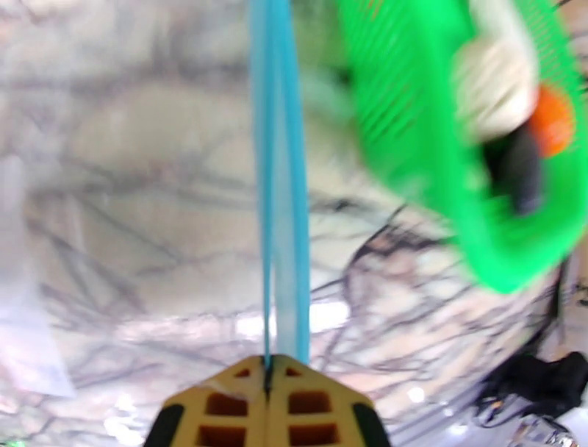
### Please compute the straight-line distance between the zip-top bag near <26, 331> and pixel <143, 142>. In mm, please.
They're about 130 mm apart.

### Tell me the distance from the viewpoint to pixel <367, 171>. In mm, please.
167 mm from the camera.

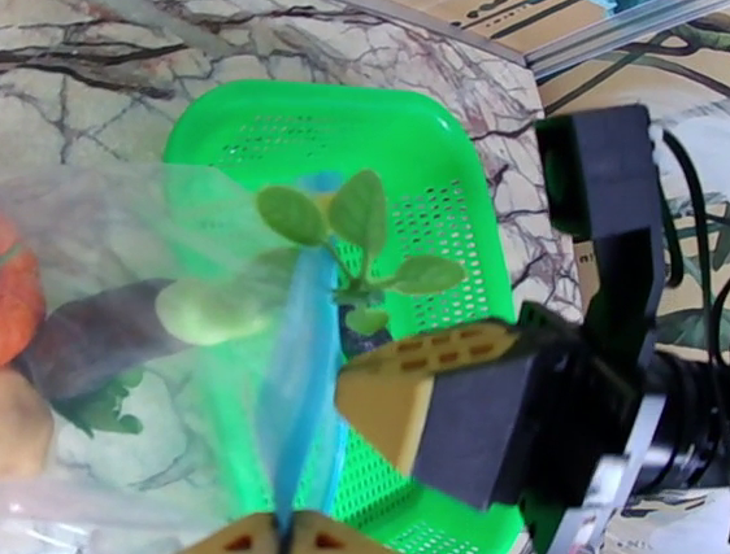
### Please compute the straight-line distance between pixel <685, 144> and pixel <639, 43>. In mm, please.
They're about 159 mm apart.

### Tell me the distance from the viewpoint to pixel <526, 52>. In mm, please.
735 mm from the camera.

